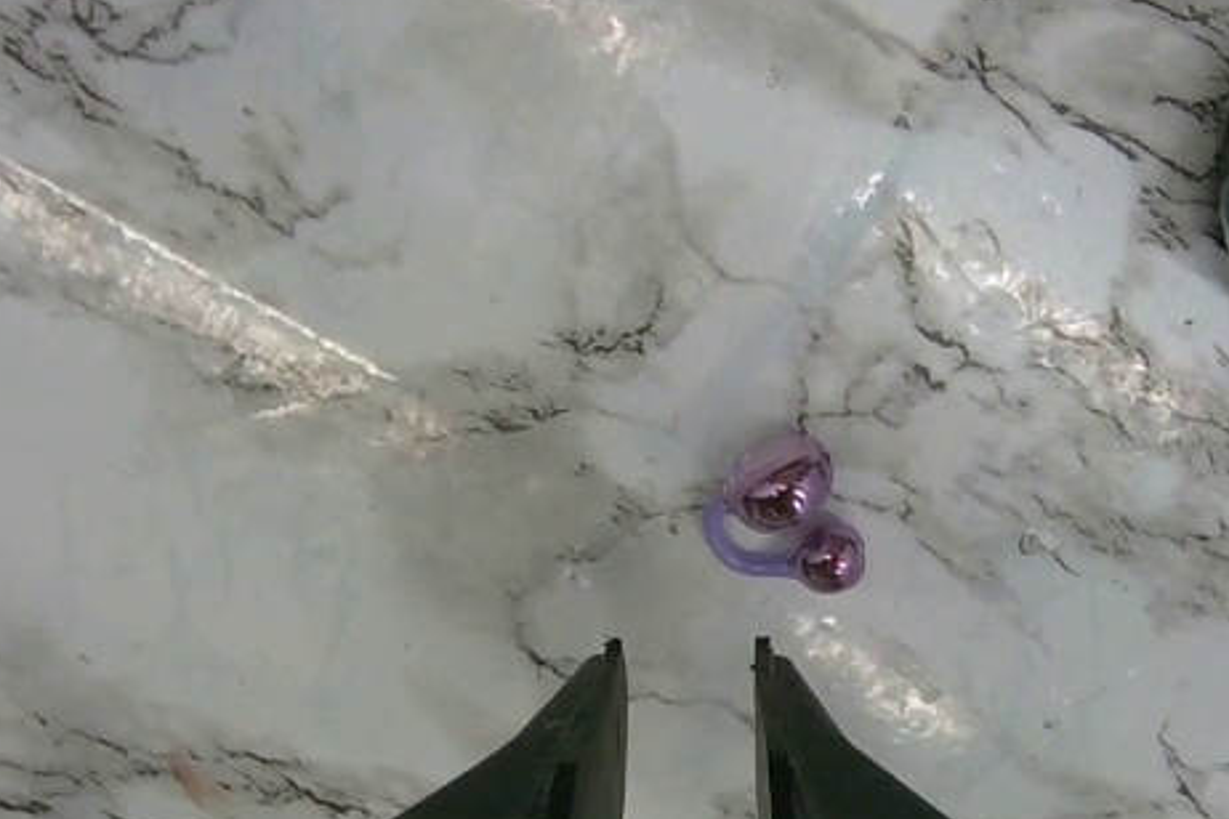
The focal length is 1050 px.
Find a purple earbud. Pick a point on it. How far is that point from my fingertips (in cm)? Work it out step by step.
Where the fingertips would meet: at (688, 681), depth ~ 14.9 cm
Purple earbud: at (780, 485), depth ~ 17.5 cm
Ahead = object depth - fingertip depth = 17.5 - 14.9 = 2.6 cm
Right of the fingertips ~ 1.4 cm
Down from the fingertips ~ -2.9 cm
Total distance = sqrt(ahead**2 + right**2 + down**2) = sqrt(2.6**2 + 1.4**2 + (-2.9)**2) = 4.1 cm
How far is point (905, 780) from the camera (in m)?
0.204
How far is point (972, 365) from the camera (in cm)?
17.8
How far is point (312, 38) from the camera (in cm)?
15.5
